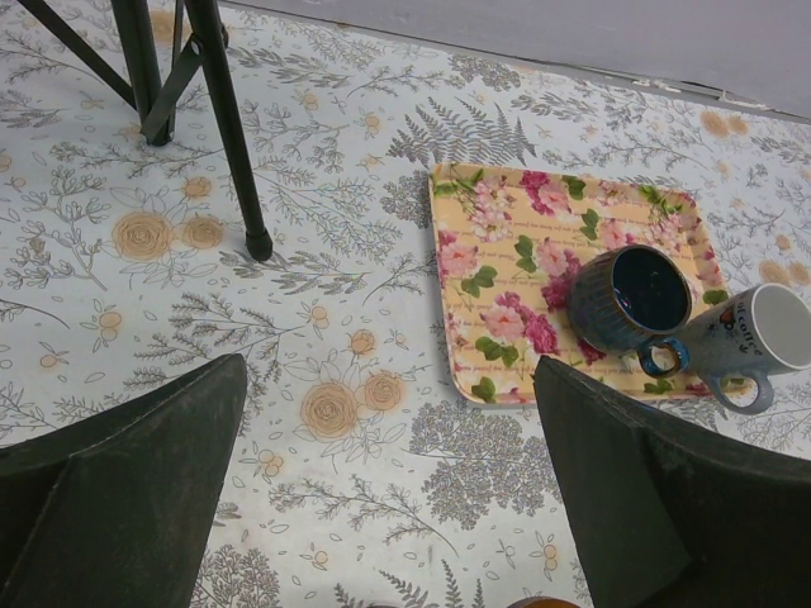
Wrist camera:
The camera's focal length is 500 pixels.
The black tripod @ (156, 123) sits 28.0 cm from the gripper's fingertips.
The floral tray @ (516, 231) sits 32.6 cm from the gripper's fingertips.
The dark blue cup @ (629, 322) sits 27.5 cm from the gripper's fingertips.
